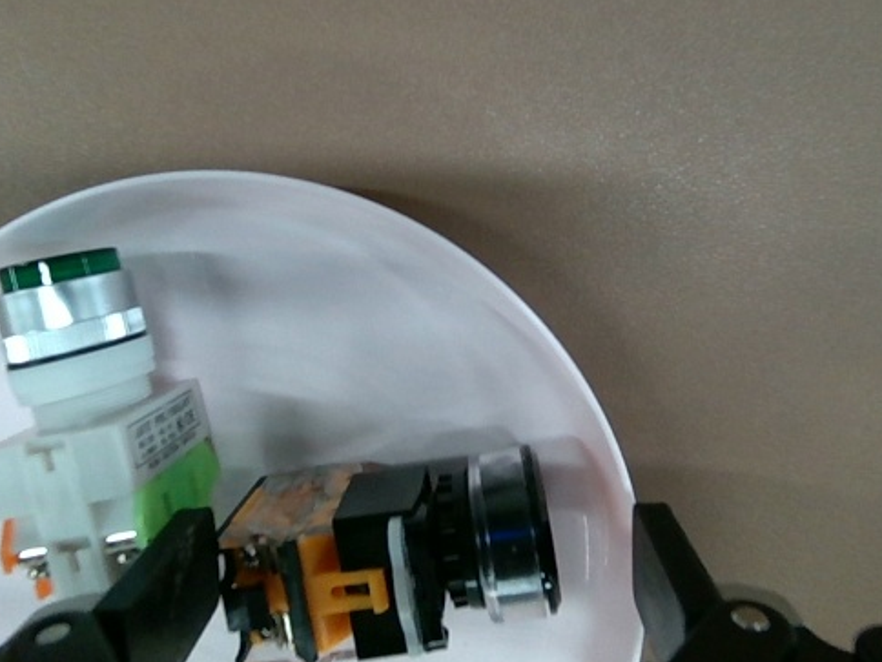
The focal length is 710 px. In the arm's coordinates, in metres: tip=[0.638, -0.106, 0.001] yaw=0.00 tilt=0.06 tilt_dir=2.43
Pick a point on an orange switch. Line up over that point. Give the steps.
Orange switch: pixel (385, 560)
Where the gripper would land: (424, 518)
Gap right in the image: about -0.005 m
Gap up in the image: about 0.003 m
Image right, in the arm's axes = (cos(yaw), sin(yaw)) = (cos(0.00), sin(0.00)) = (1.000, 0.000)
Image up, in the arm's axes = (-sin(yaw), cos(yaw)) = (0.000, 1.000)
Move = gap right * image right + gap up * image up = -0.005 * (1.000, 0.000) + 0.003 * (0.000, 1.000) = (-0.005, 0.003) m
New position = tip + move = (0.638, -0.106) + (-0.005, 0.003) = (0.633, -0.103) m
Length of the move = sqrt((-0.005)^2 + 0.003^2) = 0.006 m
Lined up before the move (within 0.02 m)? 0.006 < 0.02, so yes
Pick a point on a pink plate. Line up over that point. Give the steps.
Pink plate: pixel (339, 279)
Where the gripper would land: (424, 518)
Gap right in the image: about -0.019 m
Gap up in the image: about 0.056 m
Image right, in the arm's axes = (cos(yaw), sin(yaw)) = (cos(0.00), sin(0.00)) = (1.000, 0.000)
Image up, in the arm's axes = (-sin(yaw), cos(yaw)) = (0.000, 1.000)
Move = gap right * image right + gap up * image up = -0.019 * (1.000, 0.000) + 0.056 * (0.000, 1.000) = (-0.019, 0.056) m
New position = tip + move = (0.638, -0.106) + (-0.019, 0.056) = (0.619, -0.050) m
Length of the move = sqrt((-0.019)^2 + 0.056^2) = 0.059 m
Lined up before the move (within 0.02 m)? 0.059 >= 0.02, so no
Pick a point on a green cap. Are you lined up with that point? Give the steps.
Green cap: pixel (61, 270)
Where the gripper would land: (424, 518)
Gap right in the image: about -0.071 m
Gap up in the image: about 0.061 m
Image right, in the arm's axes = (cos(yaw), sin(yaw)) = (cos(0.00), sin(0.00)) = (1.000, 0.000)
Image up, in the arm's axes = (-sin(yaw), cos(yaw)) = (0.000, 1.000)
Move = gap right * image right + gap up * image up = -0.071 * (1.000, 0.000) + 0.061 * (0.000, 1.000) = (-0.071, 0.061) m
New position = tip + move = (0.638, -0.106) + (-0.071, 0.061) = (0.567, -0.045) m
Length of the move = sqrt((-0.071)^2 + 0.061^2) = 0.094 m
Lined up (within 0.02 m)? 0.094 >= 0.02, so no
